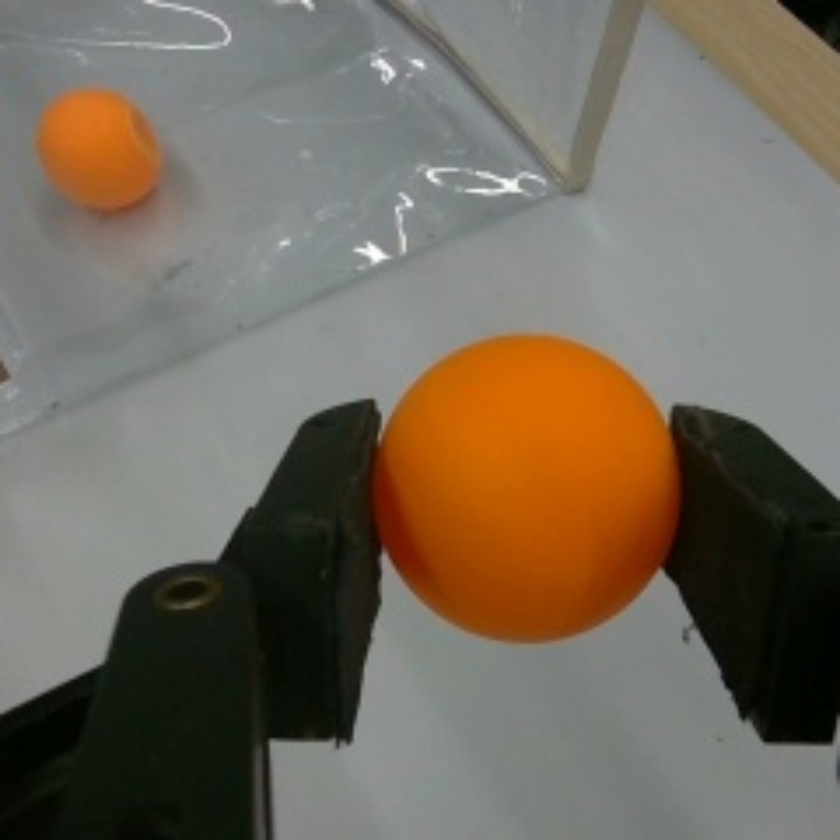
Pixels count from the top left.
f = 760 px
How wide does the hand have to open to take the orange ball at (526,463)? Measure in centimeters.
around 3.6cm
